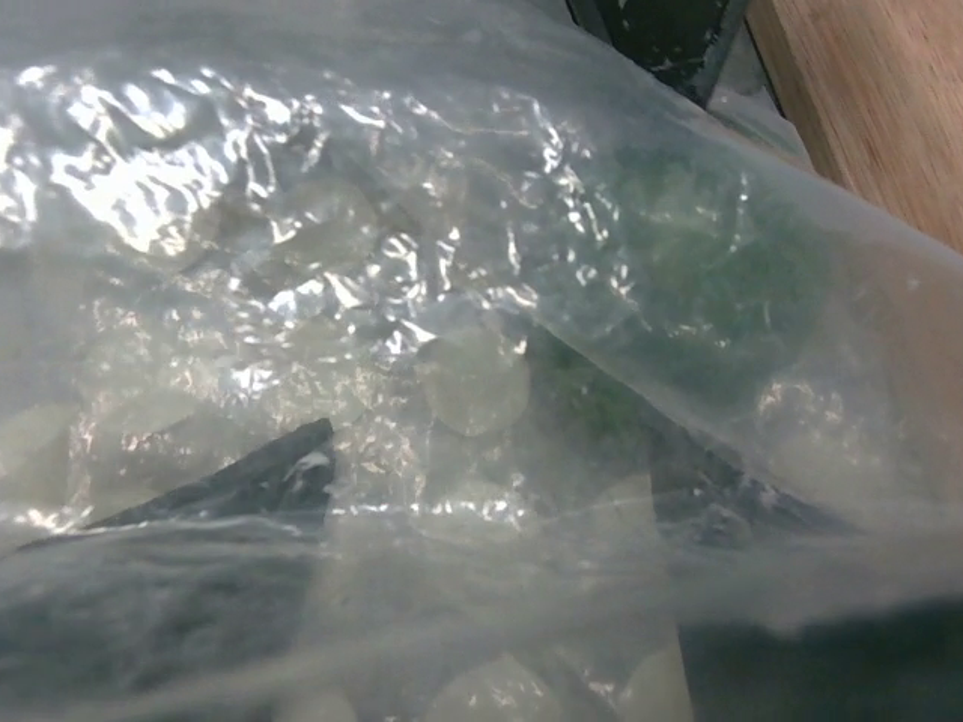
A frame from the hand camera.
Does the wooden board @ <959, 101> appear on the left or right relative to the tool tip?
The answer is right.
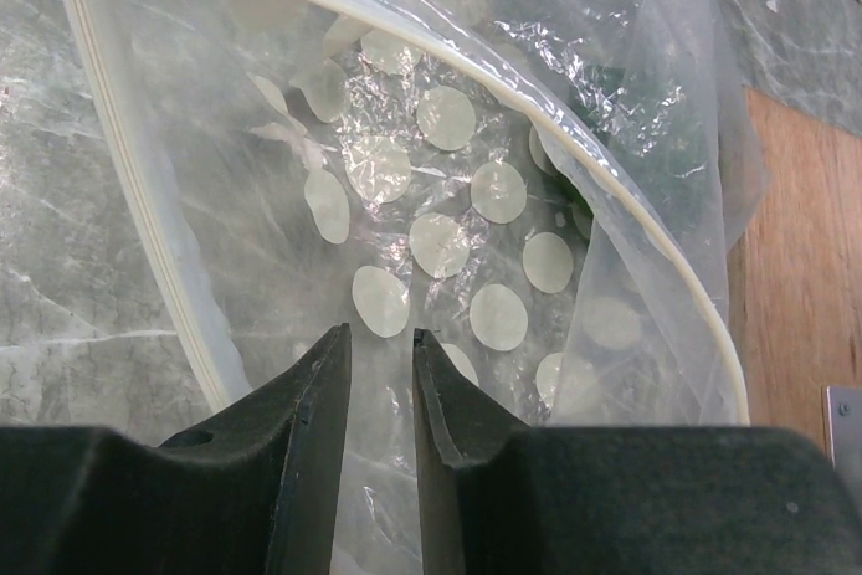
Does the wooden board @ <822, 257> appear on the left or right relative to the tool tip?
The answer is right.
